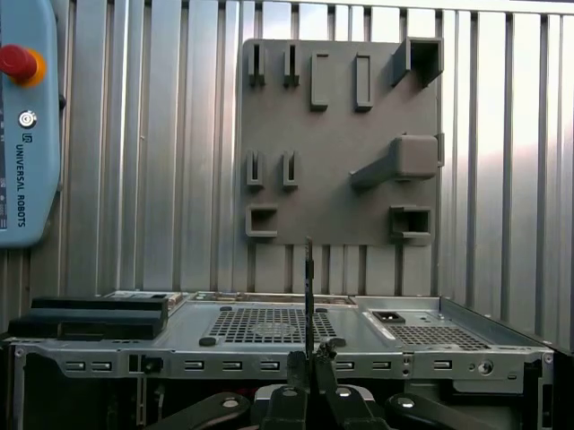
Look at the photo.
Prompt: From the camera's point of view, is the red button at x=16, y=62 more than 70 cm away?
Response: No.

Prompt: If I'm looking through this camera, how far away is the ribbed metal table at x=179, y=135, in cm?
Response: 37 cm.

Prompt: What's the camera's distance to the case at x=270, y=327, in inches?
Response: 10 in.

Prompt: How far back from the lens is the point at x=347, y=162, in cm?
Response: 38 cm.

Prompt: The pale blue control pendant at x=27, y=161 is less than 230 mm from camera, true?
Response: No.

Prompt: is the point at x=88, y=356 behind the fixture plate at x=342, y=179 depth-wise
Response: No.

